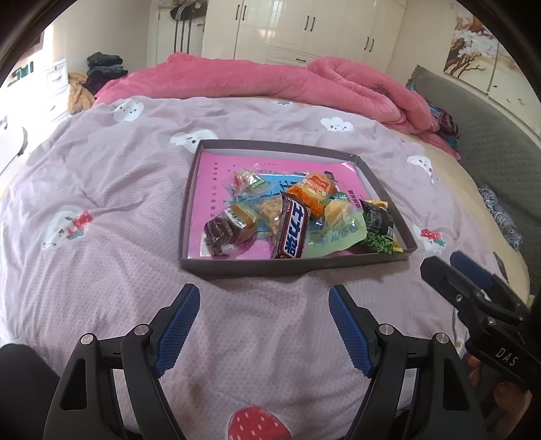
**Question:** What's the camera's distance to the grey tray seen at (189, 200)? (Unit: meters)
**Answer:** 0.246m

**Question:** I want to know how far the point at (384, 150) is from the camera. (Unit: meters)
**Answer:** 0.448m

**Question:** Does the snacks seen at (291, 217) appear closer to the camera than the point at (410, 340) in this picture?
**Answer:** nope

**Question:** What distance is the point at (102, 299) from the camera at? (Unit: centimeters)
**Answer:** 15.6cm

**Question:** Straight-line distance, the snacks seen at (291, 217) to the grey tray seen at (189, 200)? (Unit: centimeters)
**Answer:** 12.9cm

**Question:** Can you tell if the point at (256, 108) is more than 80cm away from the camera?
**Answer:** nope

